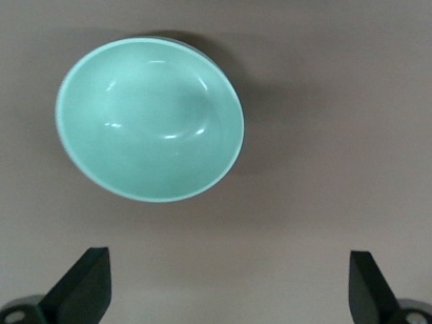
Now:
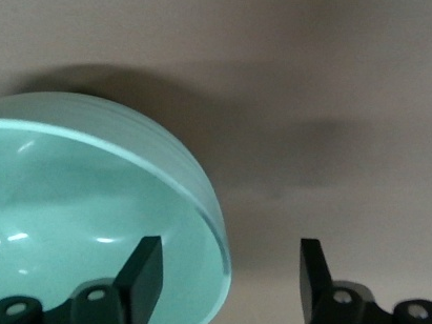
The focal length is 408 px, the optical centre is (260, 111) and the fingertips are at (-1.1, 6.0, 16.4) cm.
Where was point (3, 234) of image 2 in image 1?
[110, 119]
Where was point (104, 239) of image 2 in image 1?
[169, 136]
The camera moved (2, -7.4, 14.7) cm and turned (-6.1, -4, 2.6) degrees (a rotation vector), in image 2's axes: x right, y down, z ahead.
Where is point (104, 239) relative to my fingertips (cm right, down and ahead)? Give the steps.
In image 1: (169, 136)
Lens distortion: small
Without the rotation = (169, 136) rotated by (6.1, 4, -2.6) degrees = (199, 96)
Disparity in y = 96 − 239 = -143 px
Pixels from centre = 96 − 111 = -15 px
Depth = (focal length × move down − pixels from centre × move ahead) / disparity = (408 × (-7.4) − (-15) × 14.7) / (-143) = (-3019.2 − (-220.5)) / (-143) = -2798.7 / (-143) = 19.6 cm
Right of the camera = (x − centre x) × depth / focal length = (104 − 260) × 19.6 / 408 = -7.5 cm
Down from the camera = (y − centre y) × depth / focal length = (239 − 111) × 19.6 / 408 = 6.1 cm
From the fingertips = (right, down, depth) − fingertips = (-7.5, 6.1, 19.6) − (-1.1, 6.0, 16.4) = (-6.4, 0.1, 3.2) cm
Would closing now pinch that exact spot? no
